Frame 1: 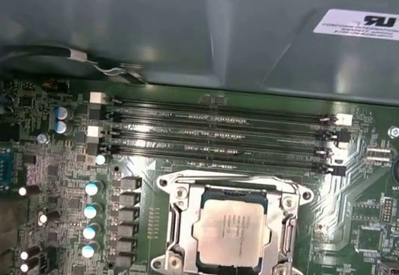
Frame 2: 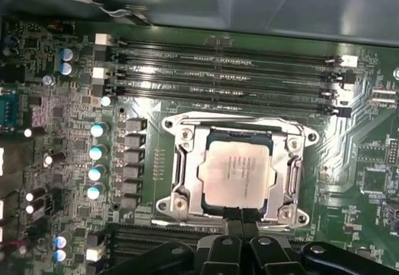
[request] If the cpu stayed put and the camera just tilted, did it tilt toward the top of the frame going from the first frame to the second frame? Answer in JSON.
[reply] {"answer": "no"}
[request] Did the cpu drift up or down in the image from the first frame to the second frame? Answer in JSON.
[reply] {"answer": "up"}
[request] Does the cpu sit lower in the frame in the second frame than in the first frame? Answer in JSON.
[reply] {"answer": "no"}
